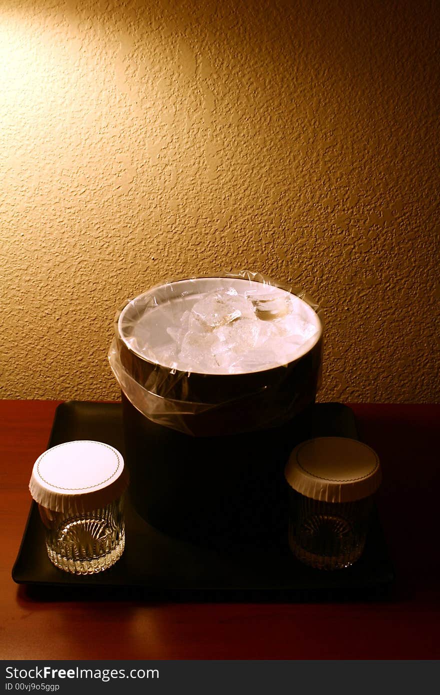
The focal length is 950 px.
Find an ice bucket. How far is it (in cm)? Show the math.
Location: (207, 419)
Edge pixels: (188, 279), (228, 542)
Apparent span = sqrt((228 - 188)**2 + (542 - 279)**2) = 266 px
Physical span ~ 23.6 cm
Distance = focal length * physical span / apparent span = 950 * 23.6 / 266 = 84.3 cm
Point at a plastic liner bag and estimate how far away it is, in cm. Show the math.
Location: (219, 354)
Edge pixels: (108, 356), (321, 349)
Apparent span = sqrt((321 - 108)**2 + (356 - 349)**2) = 213 px
Physical span ~ 19.3 cm
Distance = focal length * physical span / apparent span = 950 * 19.3 / 213 = 86.1 cm
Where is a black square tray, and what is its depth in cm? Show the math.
Location: (190, 559)
Edge pixels: (26, 523), (390, 565)
Apparent span = sqrt((390 - 26)**2 + (565 - 523)**2) = 366 px
Physical span ~ 32.9 cm
Distance = focal length * physical span / apparent span = 950 * 32.9 / 366 = 85.4 cm
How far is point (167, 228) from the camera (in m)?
1.13
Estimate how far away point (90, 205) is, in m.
1.12
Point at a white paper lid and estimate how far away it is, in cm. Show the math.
Location: (78, 477)
Edge pixels: (29, 485), (126, 469)
Apparent span = sqrt((126 - 29)**2 + (485 - 469)**2) = 98 px
Physical span ~ 8.6 cm
Distance = focal length * physical span / apparent span = 950 * 8.6 / 98 = 83.4 cm
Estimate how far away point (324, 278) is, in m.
1.16
